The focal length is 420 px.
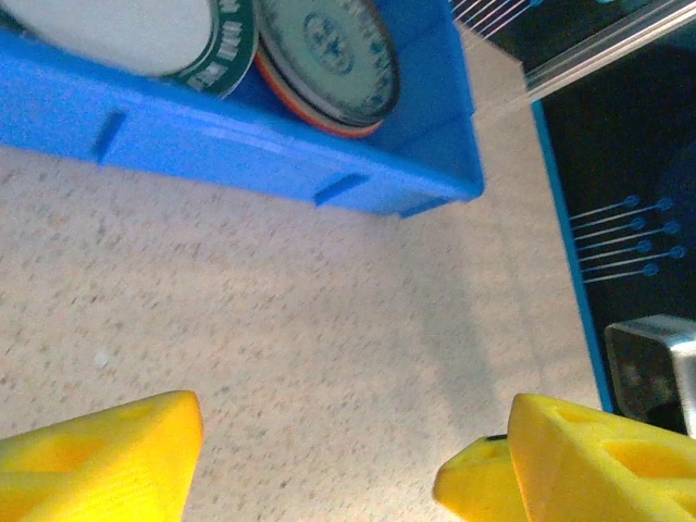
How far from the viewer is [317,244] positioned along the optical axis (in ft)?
1.104

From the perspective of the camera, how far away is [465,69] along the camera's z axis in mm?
362

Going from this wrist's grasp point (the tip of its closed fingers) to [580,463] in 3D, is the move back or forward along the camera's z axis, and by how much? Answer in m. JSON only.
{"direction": "back", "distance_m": 0.027}

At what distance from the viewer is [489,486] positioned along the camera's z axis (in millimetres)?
185

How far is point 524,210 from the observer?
0.600 m

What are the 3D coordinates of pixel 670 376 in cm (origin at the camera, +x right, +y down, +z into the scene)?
(11.9, 4.3, 15.5)

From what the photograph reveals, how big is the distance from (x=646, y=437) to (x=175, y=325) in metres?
0.237

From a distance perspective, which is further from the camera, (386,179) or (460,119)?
(460,119)

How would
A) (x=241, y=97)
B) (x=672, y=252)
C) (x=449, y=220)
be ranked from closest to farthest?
(x=241, y=97) < (x=449, y=220) < (x=672, y=252)

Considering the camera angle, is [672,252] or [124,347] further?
[672,252]

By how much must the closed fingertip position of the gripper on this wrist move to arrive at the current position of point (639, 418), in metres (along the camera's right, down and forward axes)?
(0.120, 0.031, 0.081)

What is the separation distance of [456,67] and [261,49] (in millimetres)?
163

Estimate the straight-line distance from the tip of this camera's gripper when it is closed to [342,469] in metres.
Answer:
0.241

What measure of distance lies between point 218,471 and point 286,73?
0.870 feet

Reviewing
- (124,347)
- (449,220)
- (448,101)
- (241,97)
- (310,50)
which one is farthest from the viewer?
(449,220)

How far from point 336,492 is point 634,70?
2.447 ft

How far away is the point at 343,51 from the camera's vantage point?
360 millimetres

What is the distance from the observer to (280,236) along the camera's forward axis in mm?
316

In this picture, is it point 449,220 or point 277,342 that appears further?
point 449,220

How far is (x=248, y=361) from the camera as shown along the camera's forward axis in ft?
0.905

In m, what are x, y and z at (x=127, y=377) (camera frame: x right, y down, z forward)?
(-0.120, 0.064, 0.228)

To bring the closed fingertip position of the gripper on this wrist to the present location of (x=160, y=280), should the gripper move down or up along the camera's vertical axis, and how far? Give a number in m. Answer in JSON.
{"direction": "up", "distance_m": 0.023}

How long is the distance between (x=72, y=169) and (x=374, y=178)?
0.580ft

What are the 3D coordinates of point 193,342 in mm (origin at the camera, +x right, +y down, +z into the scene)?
(-94, 49, 256)

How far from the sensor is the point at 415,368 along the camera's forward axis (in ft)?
1.242

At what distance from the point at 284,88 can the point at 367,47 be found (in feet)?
0.389

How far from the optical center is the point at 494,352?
0.465 meters
